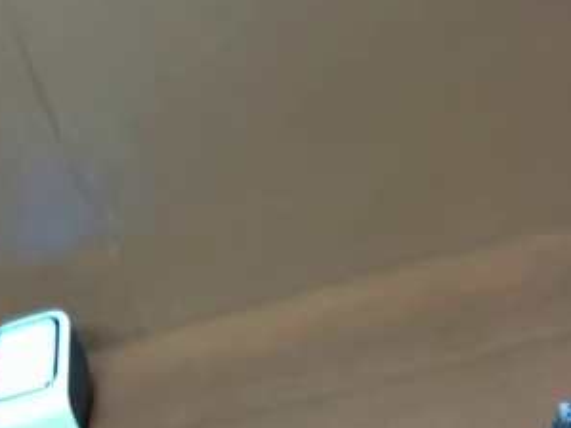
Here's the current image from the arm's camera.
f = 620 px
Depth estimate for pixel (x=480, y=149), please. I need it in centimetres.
65.7 centimetres
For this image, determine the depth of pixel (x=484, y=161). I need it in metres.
0.662 metres
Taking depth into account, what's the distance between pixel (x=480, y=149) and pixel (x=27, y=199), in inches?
18.7 inches
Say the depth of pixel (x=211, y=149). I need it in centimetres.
62.7 centimetres
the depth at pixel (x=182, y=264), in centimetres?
67.8 centimetres
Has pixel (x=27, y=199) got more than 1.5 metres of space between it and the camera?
Nope
